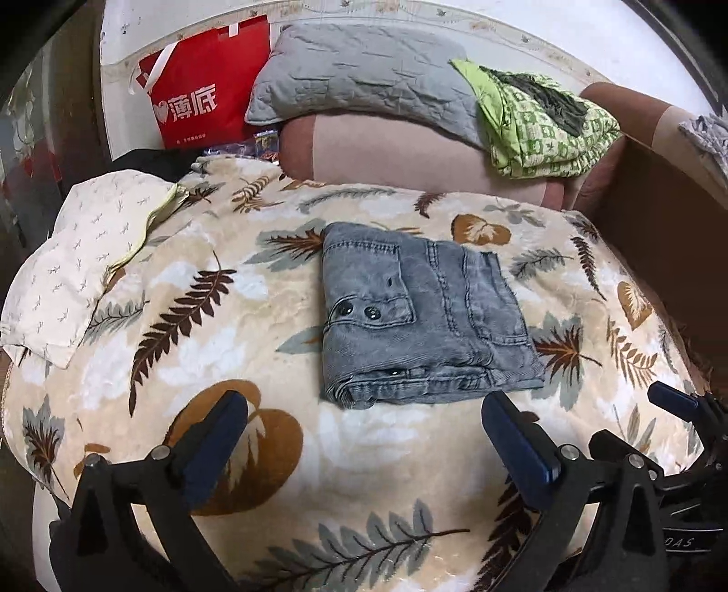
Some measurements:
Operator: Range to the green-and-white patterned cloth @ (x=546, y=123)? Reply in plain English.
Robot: That's 17.1 inches.
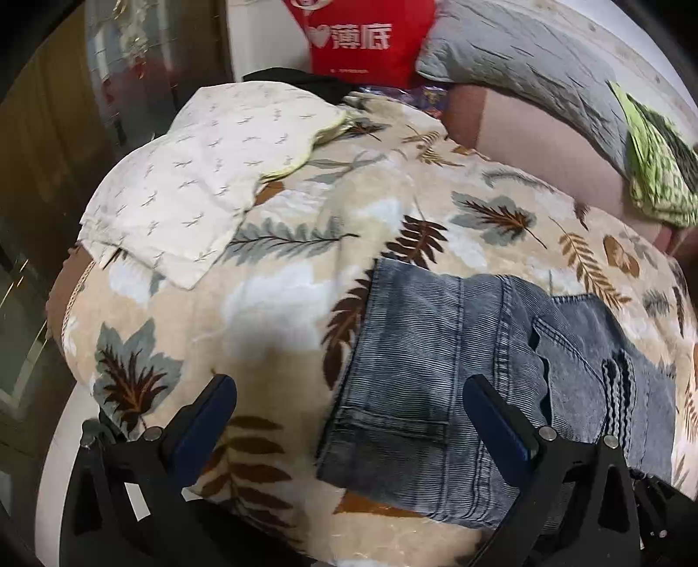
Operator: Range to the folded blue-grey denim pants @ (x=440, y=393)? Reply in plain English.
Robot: That's 5.8 inches.
